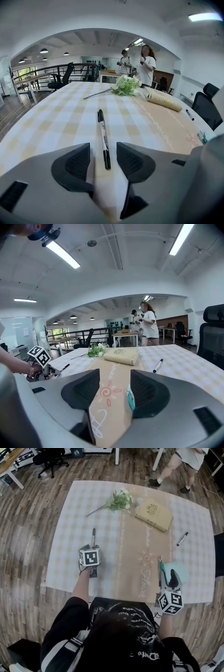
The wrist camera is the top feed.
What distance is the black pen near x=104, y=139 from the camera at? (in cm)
12.9 centimetres, roughly.
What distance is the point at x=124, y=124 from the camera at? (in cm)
18.4 centimetres, roughly.
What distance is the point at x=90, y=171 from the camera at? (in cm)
8.2 centimetres, roughly.
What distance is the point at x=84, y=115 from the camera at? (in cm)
18.4 centimetres, roughly.
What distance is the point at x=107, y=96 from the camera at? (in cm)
32.0 centimetres, roughly.
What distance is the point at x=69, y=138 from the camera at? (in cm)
11.8 centimetres, roughly.
